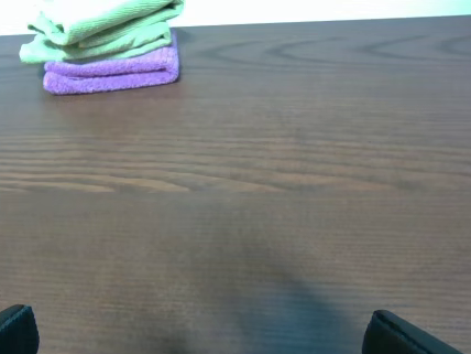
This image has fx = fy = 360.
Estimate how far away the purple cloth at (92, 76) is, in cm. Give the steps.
True size ≈ 15.4 cm
Endpoints: (44, 88), (177, 56)
Size in pixels = √((177 - 44)² + (88 - 56)²) = 137 px
Depth = focal length · true size / size in pixels = 360 · 15.4 / 137 = 40.5 cm
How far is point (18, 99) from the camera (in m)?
0.41
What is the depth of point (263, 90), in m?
0.39
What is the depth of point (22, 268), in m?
0.24
